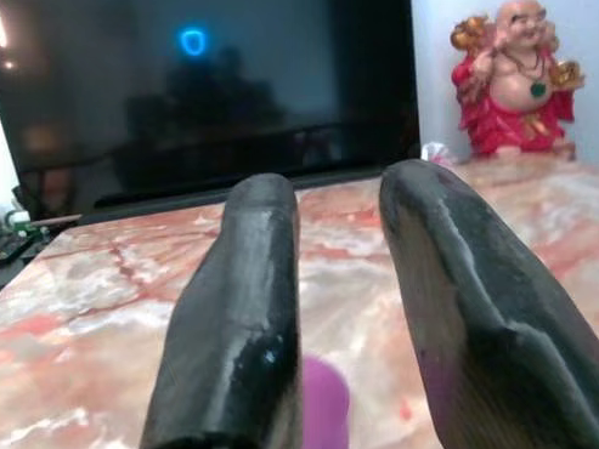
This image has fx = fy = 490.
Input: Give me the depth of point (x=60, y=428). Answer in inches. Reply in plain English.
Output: Measured from the camera, point (x=60, y=428) is 14.1 in away.
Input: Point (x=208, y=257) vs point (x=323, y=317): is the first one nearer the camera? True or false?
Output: true
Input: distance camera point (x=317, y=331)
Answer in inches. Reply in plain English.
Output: The camera sees point (x=317, y=331) at a depth of 17.1 in.
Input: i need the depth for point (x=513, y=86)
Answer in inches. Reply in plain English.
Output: The scene depth at point (x=513, y=86) is 49.3 in.
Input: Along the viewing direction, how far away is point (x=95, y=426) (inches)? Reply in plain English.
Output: The estimated depth of point (x=95, y=426) from the camera is 13.9 in.
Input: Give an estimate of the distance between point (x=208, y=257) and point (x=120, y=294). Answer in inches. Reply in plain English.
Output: Straight-line distance, point (x=208, y=257) to point (x=120, y=294): 21.2 in.
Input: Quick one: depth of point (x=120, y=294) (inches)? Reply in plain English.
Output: In this image, the depth of point (x=120, y=294) is roughly 22.5 in.
